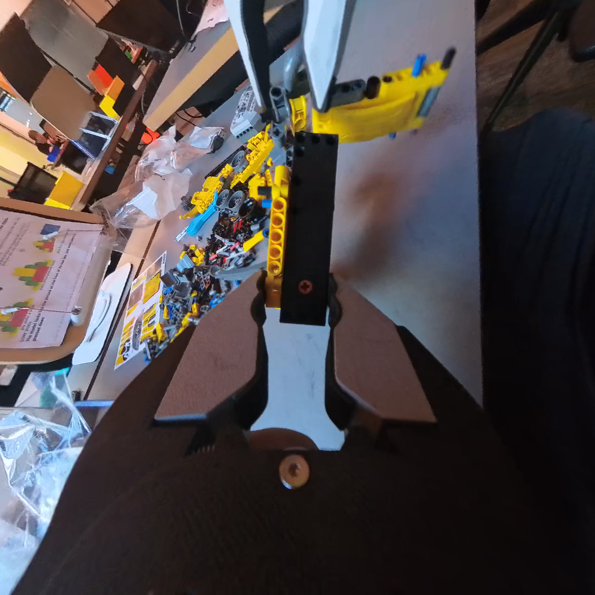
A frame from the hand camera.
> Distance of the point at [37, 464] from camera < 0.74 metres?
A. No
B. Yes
B
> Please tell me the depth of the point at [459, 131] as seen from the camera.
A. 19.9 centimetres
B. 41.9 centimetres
A
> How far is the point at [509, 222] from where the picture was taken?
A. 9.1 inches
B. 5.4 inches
A
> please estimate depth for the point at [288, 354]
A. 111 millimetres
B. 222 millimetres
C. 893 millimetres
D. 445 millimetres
B
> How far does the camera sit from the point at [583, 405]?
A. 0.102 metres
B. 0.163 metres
B
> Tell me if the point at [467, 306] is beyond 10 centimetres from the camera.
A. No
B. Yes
B
